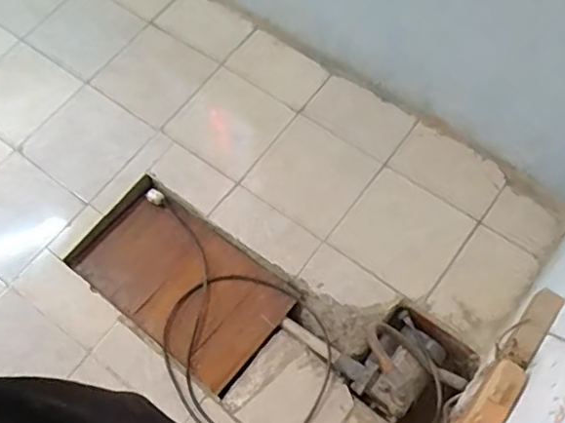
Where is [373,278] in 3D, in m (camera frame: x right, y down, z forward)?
(0.235, 0.174, 1.537)

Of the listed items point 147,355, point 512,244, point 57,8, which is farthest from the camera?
point 57,8

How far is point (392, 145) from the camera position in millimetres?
1754

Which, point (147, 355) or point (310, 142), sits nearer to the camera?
point (147, 355)

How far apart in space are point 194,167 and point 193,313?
1.379 feet

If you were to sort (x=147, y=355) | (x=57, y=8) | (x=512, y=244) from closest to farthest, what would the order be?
1. (x=147, y=355)
2. (x=512, y=244)
3. (x=57, y=8)

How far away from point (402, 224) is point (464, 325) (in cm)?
30.8

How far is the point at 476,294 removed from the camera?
1.540m

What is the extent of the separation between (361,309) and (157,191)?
2.093 feet

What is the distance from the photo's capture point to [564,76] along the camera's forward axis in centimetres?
156.7

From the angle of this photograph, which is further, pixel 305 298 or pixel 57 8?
pixel 57 8

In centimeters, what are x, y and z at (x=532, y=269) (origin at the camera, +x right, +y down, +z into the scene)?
(64.7, 15.1, 155.4)

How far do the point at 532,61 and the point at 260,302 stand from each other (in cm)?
97.4

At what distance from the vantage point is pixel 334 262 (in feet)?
5.100

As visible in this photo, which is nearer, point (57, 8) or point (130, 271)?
point (130, 271)

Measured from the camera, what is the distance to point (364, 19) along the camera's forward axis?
176.6cm

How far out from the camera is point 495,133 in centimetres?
170.8

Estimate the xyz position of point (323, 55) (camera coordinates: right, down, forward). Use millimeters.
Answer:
(127, -490, 1842)

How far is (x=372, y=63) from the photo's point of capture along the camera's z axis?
1812 mm

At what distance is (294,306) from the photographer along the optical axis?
4.902ft

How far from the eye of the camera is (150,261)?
1.533 meters

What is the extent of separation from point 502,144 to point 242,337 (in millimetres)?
916

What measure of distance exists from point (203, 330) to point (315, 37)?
963 millimetres
